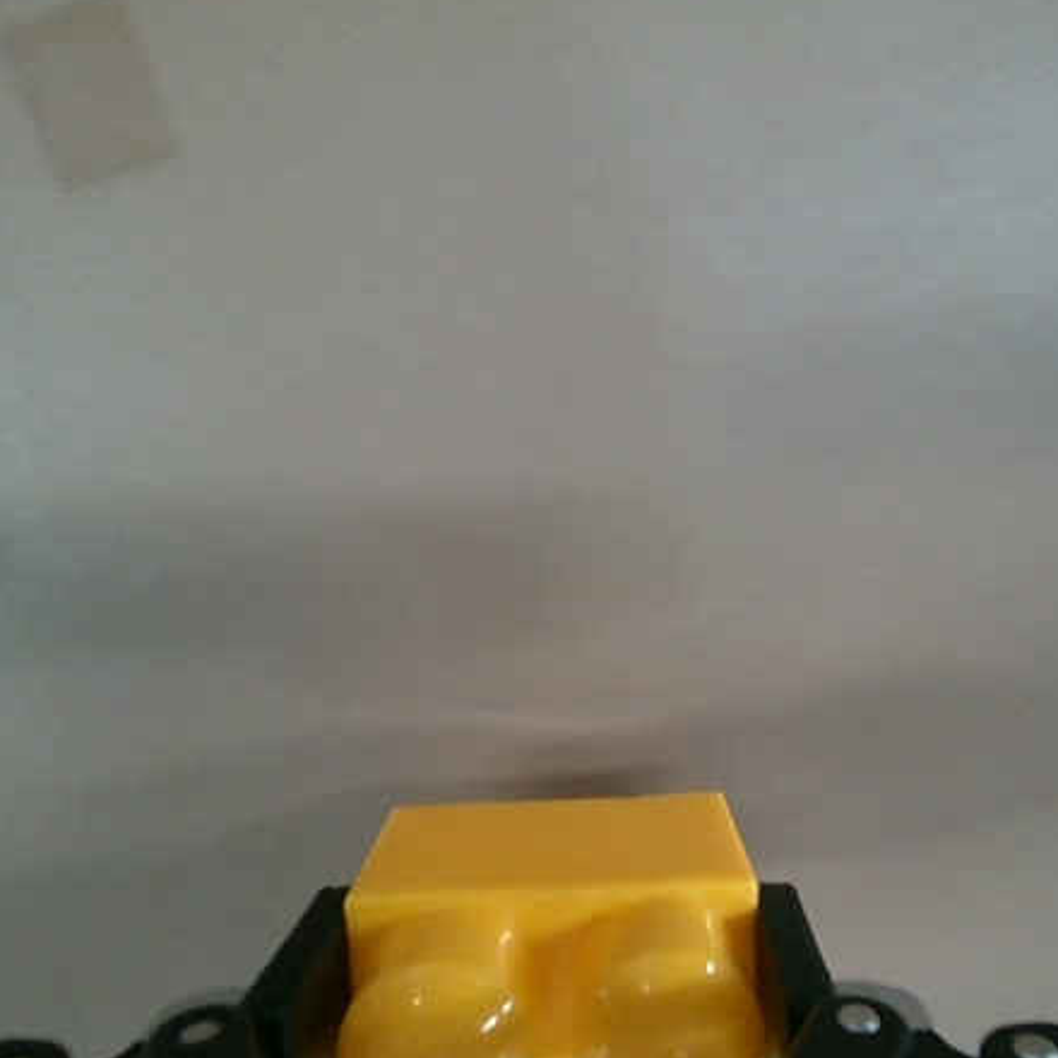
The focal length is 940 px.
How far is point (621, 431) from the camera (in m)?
0.189
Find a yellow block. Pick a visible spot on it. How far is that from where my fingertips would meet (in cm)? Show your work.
Where the fingertips would meet: pixel (559, 925), depth ≈ 16.4 cm
Yellow block: pixel (575, 934), depth ≈ 13.7 cm
Forward = object depth - fingertip depth = 13.7 - 16.4 = -2.7 cm
Right of the fingertips ≈ 0.4 cm
Down from the fingertips ≈ -0.9 cm
Total distance = sqrt(forward^2 + right^2 + down^2) = sqrt((-2.7)^2 + 0.4^2 + (-0.9)^2) = 2.9 cm
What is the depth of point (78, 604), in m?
0.186
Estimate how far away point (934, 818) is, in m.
0.211
